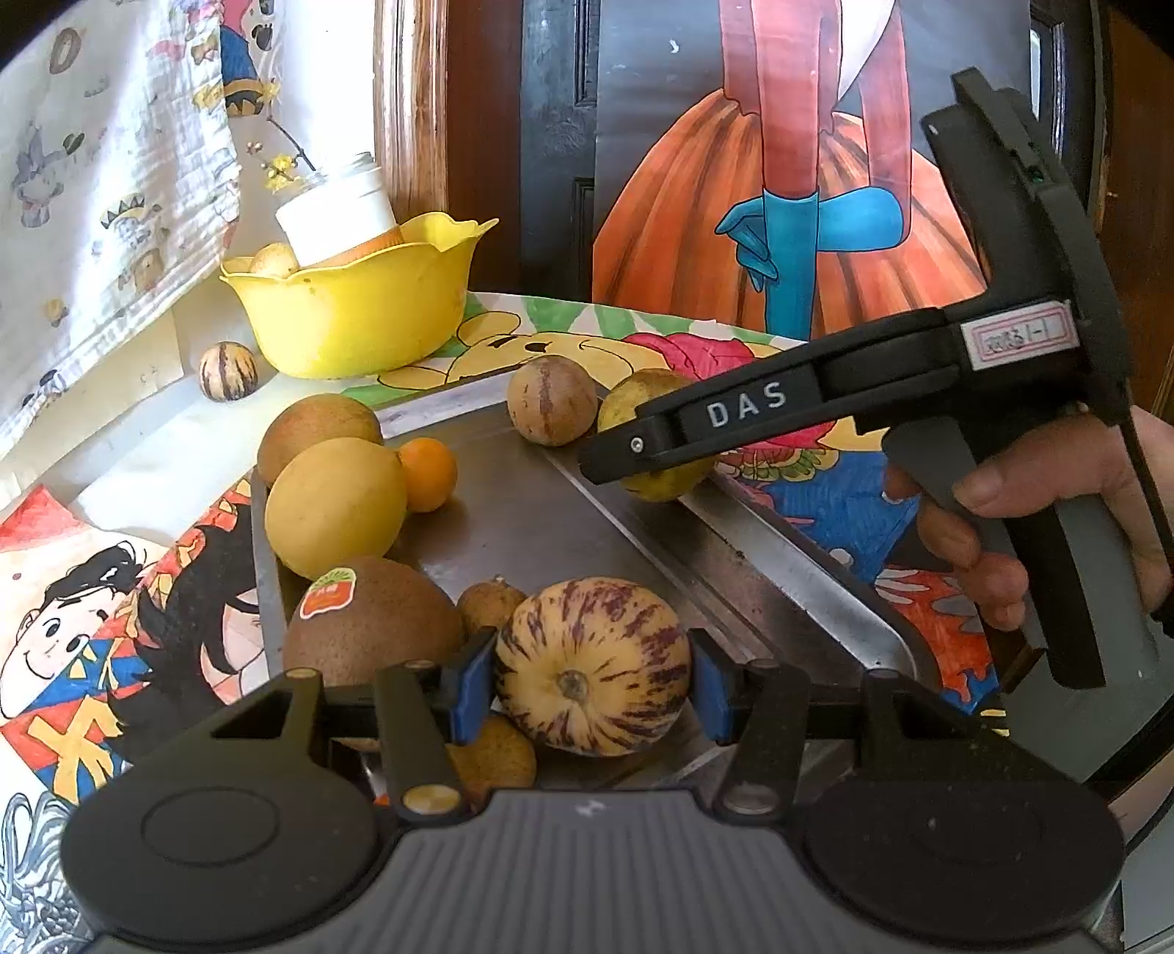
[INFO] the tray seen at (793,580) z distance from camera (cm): 20.4
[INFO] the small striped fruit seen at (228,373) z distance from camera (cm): 33.8
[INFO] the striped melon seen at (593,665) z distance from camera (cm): 12.1
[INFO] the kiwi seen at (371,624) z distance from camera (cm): 13.5
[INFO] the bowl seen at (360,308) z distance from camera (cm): 30.9
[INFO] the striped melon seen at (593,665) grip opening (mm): 47
